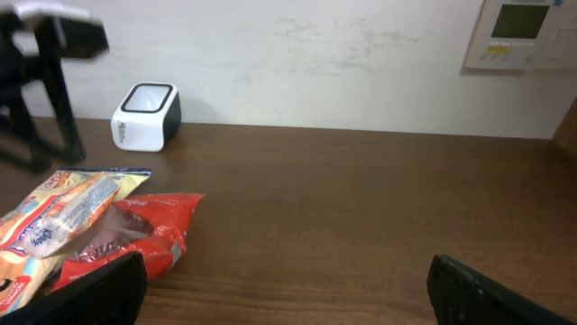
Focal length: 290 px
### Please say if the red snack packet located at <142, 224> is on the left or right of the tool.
The answer is left.

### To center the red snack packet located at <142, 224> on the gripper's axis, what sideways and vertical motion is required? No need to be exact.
To line the gripper up with the red snack packet located at <142, 224> in its own frame, it should move 6 inches to the left and 4 inches down.

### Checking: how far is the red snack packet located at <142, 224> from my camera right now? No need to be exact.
The red snack packet located at <142, 224> sits about 12 inches away.

